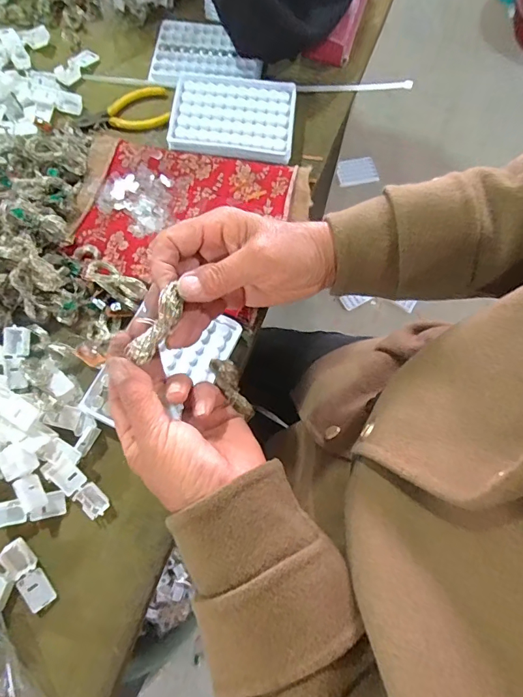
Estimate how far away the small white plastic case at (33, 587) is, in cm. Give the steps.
Edge pixels: (26, 573), (47, 607)
Real size across the line of sight ≈ 3.2 cm
Apparent size = √((47 − 26)² + (607 − 573)²) = 40 px
Focal length ≈ 430 px
Distance from the camera = focal length × real size / apparent size = 430 × 3.2 / 40 = 34.4 cm
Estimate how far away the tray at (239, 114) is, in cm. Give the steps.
Edge pixels: (170, 112), (294, 124)
Real size across the line of sight ≈ 13.5 cm
Apparent size = √((294 − 170)² + (124 − 112)²) = 125 px
Distance from the camera = focal length × real size / apparent size = 430 × 13.5 / 125 = 46.4 cm
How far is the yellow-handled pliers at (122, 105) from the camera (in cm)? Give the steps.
Edge pixels: (79, 121), (169, 119)
Real size across the line of sight ≈ 10.1 cm
Apparent size = √((169 − 79)² + (121 − 119)²) = 90 px
Distance from the camera = focal length × real size / apparent size = 430 × 10.1 / 90 = 48.3 cm
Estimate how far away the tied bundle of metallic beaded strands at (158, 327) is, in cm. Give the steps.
Edge pixels: (177, 281), (128, 359)
Real size across the line of sight ≈ 5.8 cm
Apparent size = √((177 − 128)² + (359 − 281)²) = 92 px
Distance from the camera = focal length × real size / apparent size = 430 × 5.8 / 92 = 27.1 cm
